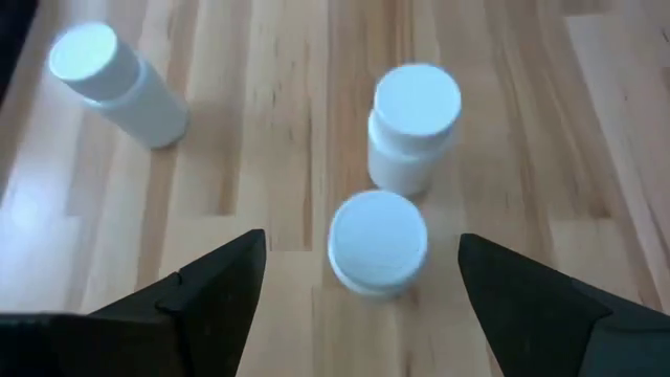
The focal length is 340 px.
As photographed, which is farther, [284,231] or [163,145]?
[163,145]

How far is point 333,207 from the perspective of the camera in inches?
7.86

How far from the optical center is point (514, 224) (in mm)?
187

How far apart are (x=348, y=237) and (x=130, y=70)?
147mm

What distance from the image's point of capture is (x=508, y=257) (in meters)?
0.086

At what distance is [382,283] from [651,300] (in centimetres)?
15.3

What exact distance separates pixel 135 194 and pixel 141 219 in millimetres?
18

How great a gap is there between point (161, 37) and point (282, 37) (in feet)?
0.314

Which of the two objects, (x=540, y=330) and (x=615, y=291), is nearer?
(x=540, y=330)

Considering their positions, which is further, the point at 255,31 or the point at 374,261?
the point at 255,31

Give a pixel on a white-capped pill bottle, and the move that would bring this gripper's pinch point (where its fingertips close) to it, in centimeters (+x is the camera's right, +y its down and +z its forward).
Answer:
(378, 243), offset (0.5, -0.1, 1.1)

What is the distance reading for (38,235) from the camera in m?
0.210

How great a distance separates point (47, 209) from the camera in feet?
0.708

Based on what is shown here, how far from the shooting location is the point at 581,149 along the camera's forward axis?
0.650 feet

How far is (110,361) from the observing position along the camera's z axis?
4.2 centimetres

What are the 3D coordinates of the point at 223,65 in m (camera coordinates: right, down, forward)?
(-0.082, -0.091, 0.244)

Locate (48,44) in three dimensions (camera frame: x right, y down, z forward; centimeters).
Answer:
(-22.9, -11.7, 26.6)

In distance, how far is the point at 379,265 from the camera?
118 mm
